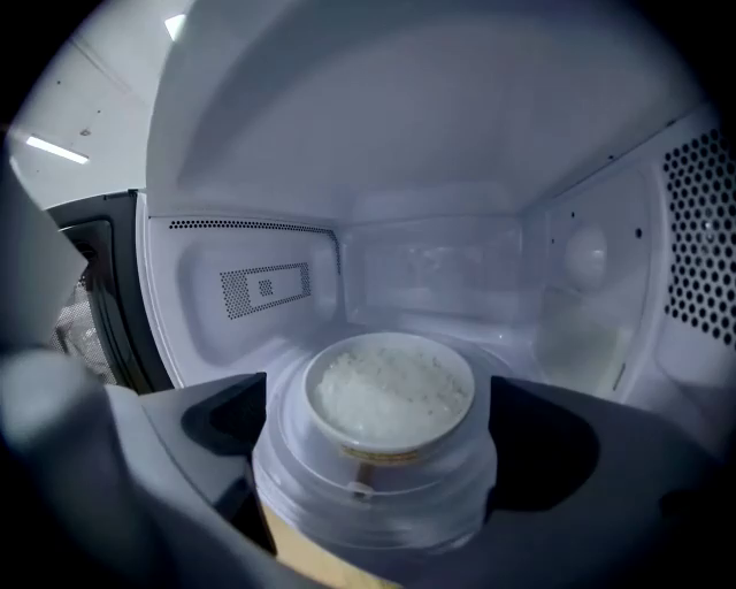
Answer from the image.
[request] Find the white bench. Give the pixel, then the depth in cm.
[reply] The camera can't see the white bench from here.
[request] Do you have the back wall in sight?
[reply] yes
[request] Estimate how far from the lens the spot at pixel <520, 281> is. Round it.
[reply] 20cm.
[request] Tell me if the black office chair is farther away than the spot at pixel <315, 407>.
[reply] I can't tell, because I don't see any black office chair.
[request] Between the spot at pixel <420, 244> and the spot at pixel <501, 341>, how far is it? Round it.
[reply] I get 19cm.
